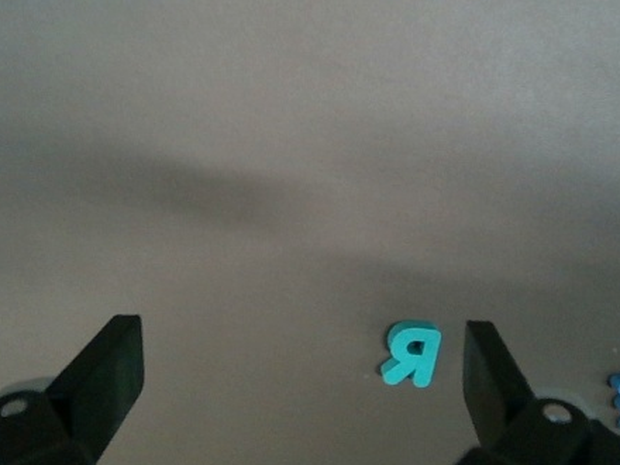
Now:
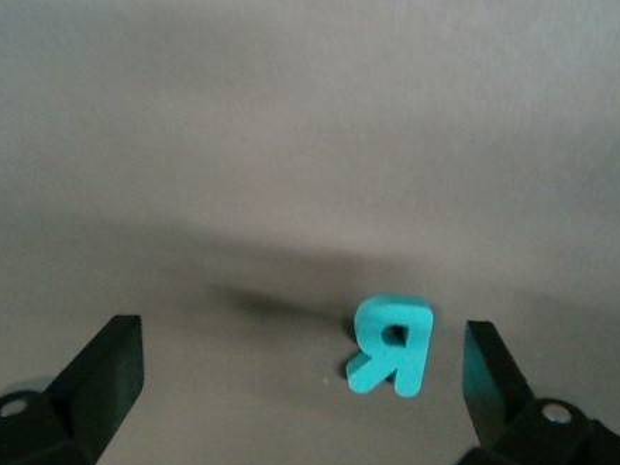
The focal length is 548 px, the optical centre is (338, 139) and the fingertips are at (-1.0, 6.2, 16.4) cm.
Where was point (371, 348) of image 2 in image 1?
[399, 355]
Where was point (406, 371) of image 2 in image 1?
[421, 370]
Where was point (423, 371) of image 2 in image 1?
[433, 370]
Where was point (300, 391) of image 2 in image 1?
[348, 383]
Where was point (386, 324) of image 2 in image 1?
[410, 340]
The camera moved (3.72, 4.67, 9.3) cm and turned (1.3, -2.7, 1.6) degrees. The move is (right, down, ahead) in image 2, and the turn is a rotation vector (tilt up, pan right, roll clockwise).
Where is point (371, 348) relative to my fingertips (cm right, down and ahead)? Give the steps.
In image 1: (399, 355)
Lens distortion: small
Without the rotation = (399, 355) rotated by (-1.3, 2.7, -1.6) degrees = (432, 369)
Parallax in x = 432 - 371 = 61 px
Pixels from centre = 432 - 338 = 94 px
Depth = (focal length * move right - pixels from centre * move ahead) / parallax = (548 * 3.72 - 94 * 9.3) / 61 = (2038.56 - 874.2) / 61 = 1164.36 / 61 = 19.1 cm
Right of the camera = (x - centre x) * depth / focal length = (371 - 338) * 19.1 / 548 = 1.2 cm
Down from the camera = (y - centre y) * depth / focal length = (348 - 139) * 19.1 / 548 = 7.3 cm
From the fingertips = (right, down, depth) - fingertips = (1.2, 7.3, 19.1) - (-1.0, 6.2, 16.4) = (2.2, 1.1, 2.7) cm
Between the fingers? no
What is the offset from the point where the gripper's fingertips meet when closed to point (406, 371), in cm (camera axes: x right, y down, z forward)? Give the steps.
In image 1: (421, 370)
Lens distortion: small
Without the rotation = (421, 370) rotated by (-1.3, 2.7, -1.6) degrees = (455, 384)
Parallax in x = 455 - 406 = 49 px
Pixels from centre = 455 - 338 = 117 px
Depth = (focal length * move right - pixels from centre * move ahead) / parallax = (548 * 3.72 - 117 * 9.3) / 49 = (2038.56 - 1088.1) / 49 = 950.46 / 49 = 19.4 cm
Right of the camera = (x - centre x) * depth / focal length = (406 - 338) * 19.4 / 548 = 2.4 cm
Down from the camera = (y - centre y) * depth / focal length = (371 - 139) * 19.4 / 548 = 8.2 cm
From the fingertips = (right, down, depth) - fingertips = (2.4, 8.2, 19.4) - (-1.0, 6.2, 16.4) = (3.4, 2.0, 3.0) cm
Between the fingers? no
